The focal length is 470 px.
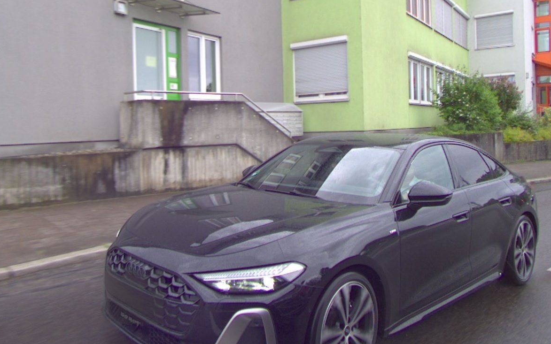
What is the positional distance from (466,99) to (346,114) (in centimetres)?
595

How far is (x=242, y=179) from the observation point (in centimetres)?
426

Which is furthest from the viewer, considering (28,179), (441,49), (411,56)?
(441,49)

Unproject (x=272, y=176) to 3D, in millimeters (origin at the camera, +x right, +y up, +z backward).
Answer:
(-34, -36, -4483)

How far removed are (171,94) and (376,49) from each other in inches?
269

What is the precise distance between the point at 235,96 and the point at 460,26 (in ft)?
54.9

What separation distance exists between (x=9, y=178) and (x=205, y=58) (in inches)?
237

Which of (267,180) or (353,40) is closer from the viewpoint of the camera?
(267,180)

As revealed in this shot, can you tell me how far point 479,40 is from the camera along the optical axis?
26.7 meters

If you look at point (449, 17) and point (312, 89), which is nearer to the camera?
point (312, 89)

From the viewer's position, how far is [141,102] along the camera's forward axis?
8759 mm

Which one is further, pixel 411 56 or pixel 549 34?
pixel 549 34

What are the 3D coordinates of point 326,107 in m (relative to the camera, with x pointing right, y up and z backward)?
(1.53, 1.90, -14.28)

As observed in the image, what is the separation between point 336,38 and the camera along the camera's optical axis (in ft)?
45.3

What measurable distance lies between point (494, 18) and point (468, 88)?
36.5 ft

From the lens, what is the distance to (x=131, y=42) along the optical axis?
31.1ft

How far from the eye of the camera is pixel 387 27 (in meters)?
15.2

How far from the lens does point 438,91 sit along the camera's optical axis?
20.7 meters

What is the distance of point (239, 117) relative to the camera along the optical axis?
10.4 meters

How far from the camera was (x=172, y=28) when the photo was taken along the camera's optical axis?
10.7 meters

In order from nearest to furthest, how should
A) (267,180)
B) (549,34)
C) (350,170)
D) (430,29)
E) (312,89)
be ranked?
(267,180) < (350,170) < (312,89) < (430,29) < (549,34)

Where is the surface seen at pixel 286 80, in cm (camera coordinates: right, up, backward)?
(33, 285, -1492)

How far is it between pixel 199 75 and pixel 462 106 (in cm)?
1053
